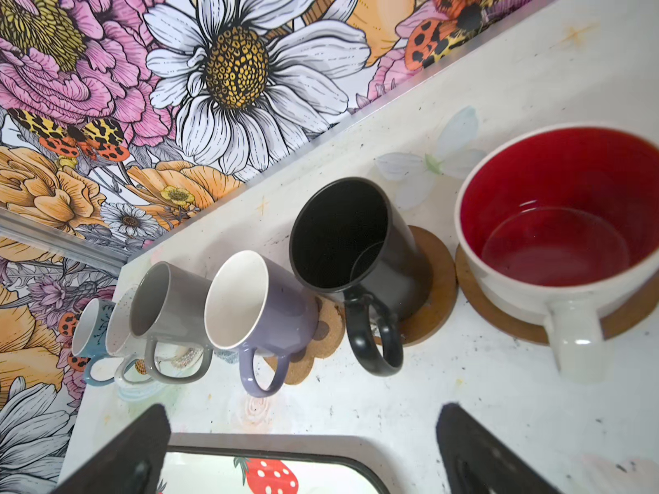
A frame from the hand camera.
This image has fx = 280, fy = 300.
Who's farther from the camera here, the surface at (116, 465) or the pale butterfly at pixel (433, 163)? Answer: pale butterfly at pixel (433, 163)
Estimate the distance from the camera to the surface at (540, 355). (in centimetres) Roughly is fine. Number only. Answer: 20
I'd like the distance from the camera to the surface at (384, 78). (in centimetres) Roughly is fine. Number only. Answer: 39
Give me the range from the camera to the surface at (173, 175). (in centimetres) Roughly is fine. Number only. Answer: 50
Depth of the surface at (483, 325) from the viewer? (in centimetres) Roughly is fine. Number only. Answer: 22
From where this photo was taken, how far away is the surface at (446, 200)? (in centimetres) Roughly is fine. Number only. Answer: 28
